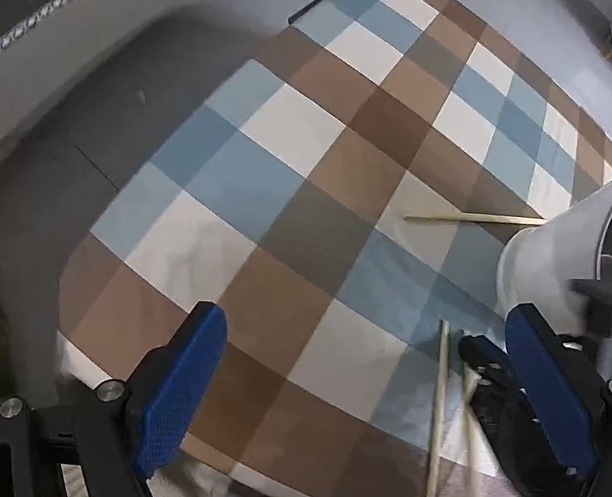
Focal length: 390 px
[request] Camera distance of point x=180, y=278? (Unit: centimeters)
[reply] 24.2 cm or so.
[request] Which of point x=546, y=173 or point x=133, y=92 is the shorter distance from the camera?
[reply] The closer one is point x=546, y=173.
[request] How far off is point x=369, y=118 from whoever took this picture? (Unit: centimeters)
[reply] Depth: 32.2 cm.
